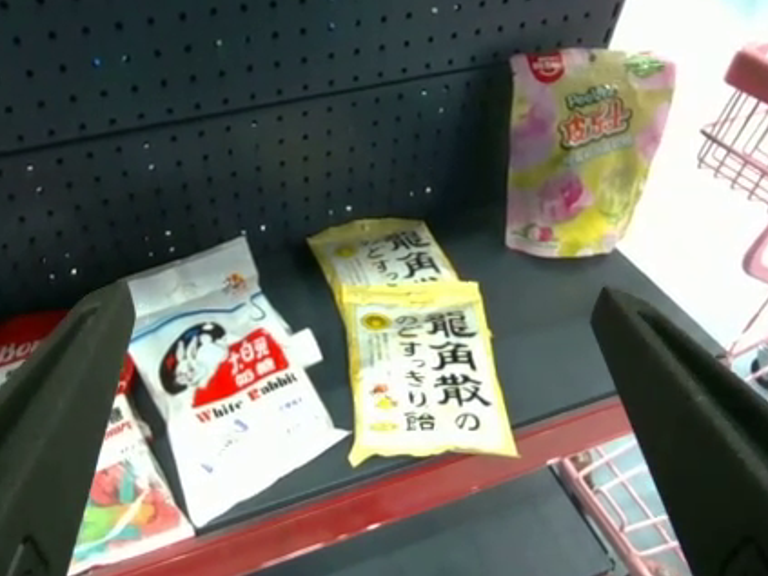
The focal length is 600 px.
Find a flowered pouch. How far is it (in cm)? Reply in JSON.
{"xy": [590, 93], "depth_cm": 57.3}
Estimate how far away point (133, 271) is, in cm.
60.3
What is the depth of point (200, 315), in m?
0.519
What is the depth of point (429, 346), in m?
0.532
